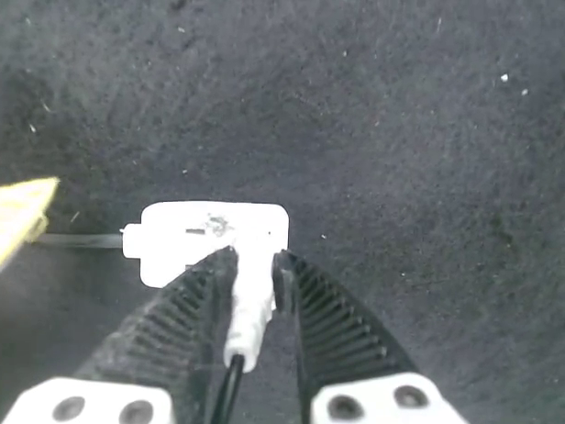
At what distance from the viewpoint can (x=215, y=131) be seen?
12.3 cm

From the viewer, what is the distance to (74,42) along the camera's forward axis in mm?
113

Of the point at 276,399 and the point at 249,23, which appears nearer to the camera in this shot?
the point at 249,23

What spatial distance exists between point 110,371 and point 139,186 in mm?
65

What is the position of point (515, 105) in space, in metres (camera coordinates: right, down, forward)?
(0.071, -0.033, 0.128)

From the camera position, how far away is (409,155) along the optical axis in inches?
5.16

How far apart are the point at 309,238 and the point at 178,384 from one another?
71 millimetres

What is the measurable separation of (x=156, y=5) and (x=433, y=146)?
0.295ft

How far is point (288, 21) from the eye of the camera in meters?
0.110

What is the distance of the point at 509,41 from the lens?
0.394 ft

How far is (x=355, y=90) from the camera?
0.120 m

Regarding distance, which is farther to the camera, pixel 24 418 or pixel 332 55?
pixel 332 55

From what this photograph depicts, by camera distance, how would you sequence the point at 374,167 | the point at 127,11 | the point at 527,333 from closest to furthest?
the point at 127,11
the point at 374,167
the point at 527,333

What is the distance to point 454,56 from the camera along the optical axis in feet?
0.395

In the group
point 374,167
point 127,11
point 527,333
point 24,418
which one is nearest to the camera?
point 24,418

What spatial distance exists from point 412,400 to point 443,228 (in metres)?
0.078

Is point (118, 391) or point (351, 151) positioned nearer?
point (118, 391)

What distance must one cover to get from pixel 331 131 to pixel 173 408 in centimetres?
8.4

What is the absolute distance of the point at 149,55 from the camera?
11.4 centimetres

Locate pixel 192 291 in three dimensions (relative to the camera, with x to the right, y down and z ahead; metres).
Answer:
(-0.023, 0.021, 0.108)

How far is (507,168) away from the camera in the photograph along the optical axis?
0.136 meters

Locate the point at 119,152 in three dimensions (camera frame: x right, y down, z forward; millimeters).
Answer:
(-50, -18, 126)

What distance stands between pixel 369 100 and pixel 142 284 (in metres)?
0.098
